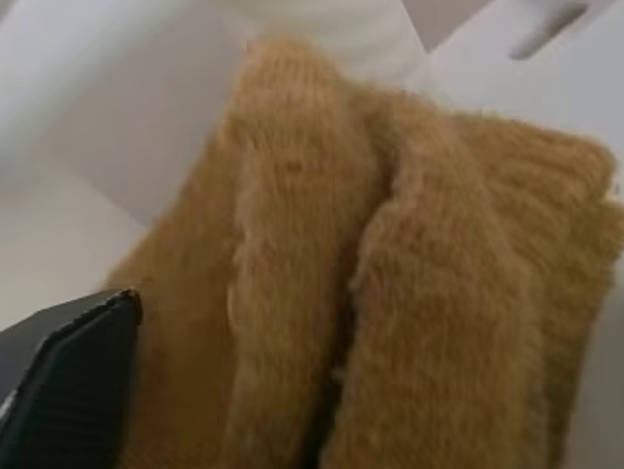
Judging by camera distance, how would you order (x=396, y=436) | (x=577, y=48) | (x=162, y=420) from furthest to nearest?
(x=577, y=48), (x=162, y=420), (x=396, y=436)

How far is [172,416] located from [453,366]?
39 millimetres

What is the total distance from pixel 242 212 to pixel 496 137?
1.47 inches

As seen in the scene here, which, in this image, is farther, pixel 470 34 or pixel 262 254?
pixel 470 34

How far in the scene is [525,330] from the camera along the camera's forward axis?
0.073 m

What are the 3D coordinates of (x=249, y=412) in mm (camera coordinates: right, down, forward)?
(-6, 18, 75)

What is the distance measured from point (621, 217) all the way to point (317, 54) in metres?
0.046

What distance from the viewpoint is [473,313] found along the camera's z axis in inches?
2.73

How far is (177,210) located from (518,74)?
0.071m

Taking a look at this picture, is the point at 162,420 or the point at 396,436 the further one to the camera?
the point at 162,420

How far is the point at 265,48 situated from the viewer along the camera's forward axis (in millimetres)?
100

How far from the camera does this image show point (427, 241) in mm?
72

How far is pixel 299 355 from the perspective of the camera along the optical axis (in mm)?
75

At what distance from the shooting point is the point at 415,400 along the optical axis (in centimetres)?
6.7

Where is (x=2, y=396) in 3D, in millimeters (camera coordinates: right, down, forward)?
(-29, 15, 68)

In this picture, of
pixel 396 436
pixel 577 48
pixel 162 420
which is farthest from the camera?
pixel 577 48

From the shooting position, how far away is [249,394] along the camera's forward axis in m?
0.076

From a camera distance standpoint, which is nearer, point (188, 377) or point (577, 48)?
point (188, 377)

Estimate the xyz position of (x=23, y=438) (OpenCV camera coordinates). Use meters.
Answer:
(-0.026, 0.018, 0.065)

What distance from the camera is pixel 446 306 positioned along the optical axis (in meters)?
0.069

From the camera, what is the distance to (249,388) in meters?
0.076
